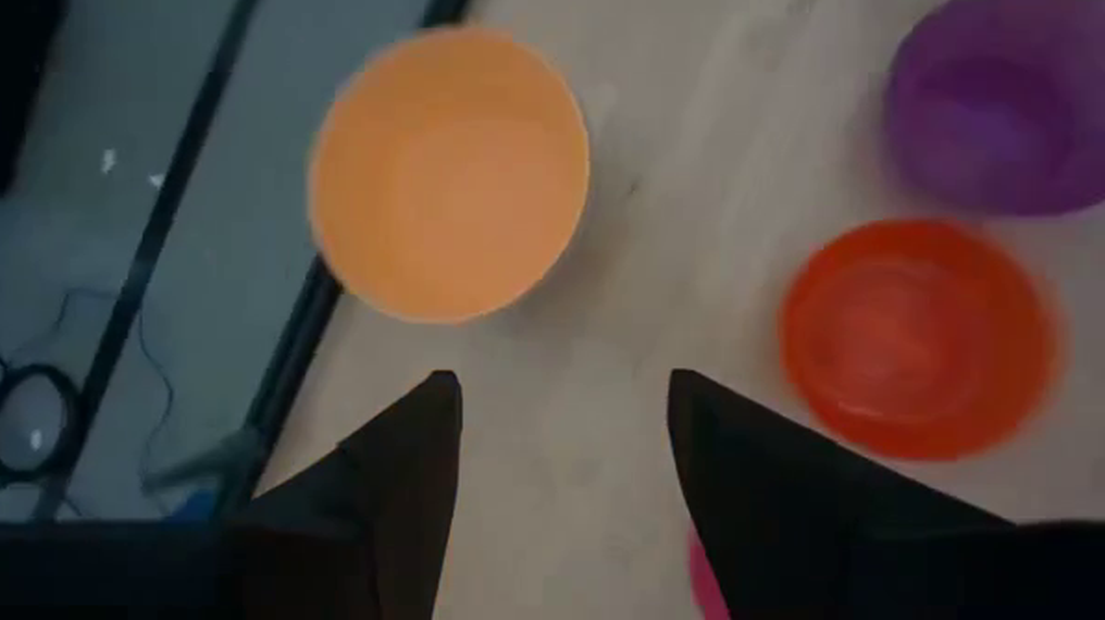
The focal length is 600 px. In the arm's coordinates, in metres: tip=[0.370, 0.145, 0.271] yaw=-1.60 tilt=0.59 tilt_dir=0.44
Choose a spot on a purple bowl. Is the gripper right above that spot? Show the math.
Purple bowl: at (996, 89)
Spot straight below the gripper: (663, 397)
Gap right in the image ~ 0.178 m
Gap up in the image ~ 0.158 m
Image right, in the arm's axes = (cos(yaw), sin(yaw)) = (cos(-1.60), sin(-1.60)) = (-0.029, -1.000)
Image up, in the arm's axes = (-sin(yaw), cos(yaw)) = (1.000, -0.029)
Move = gap right * image right + gap up * image up = 0.178 * (-0.029, -1.000) + 0.158 * (1.000, -0.029) = (0.153, -0.183) m
New position = tip + move = (0.370, 0.145) + (0.153, -0.183) = (0.523, -0.038) m
Distance to move = sqrt(0.153**2 + (-0.183)**2) = 0.239 m
Lined up (within 0.02 m)? 0.239 >= 0.02, so no
